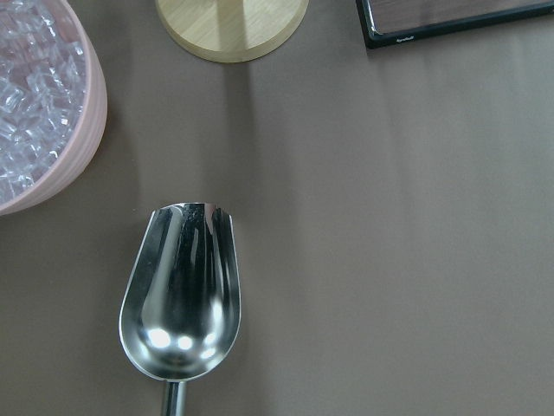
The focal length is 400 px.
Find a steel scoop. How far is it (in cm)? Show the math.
Location: (181, 295)
Edge pixels: (121, 309), (240, 309)
Size in the image = 240 − 121 = 119 px
Physical size ≈ 9.5 cm
Depth = focal length × physical size / size in the image = 400 × 9.5 / 119 = 31.9 cm
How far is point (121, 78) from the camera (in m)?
0.381
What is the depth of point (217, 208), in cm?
35.4
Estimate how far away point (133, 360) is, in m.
0.309
